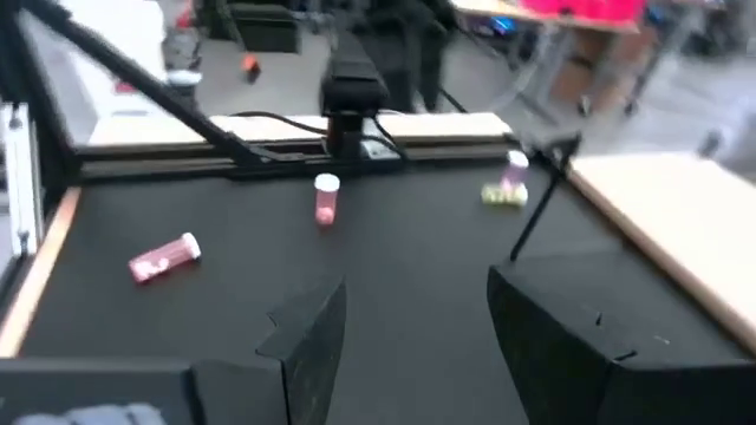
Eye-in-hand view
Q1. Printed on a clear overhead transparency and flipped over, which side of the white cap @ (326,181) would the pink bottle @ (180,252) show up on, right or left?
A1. right

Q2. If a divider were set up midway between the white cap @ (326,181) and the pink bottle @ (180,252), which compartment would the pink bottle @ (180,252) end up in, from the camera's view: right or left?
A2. left

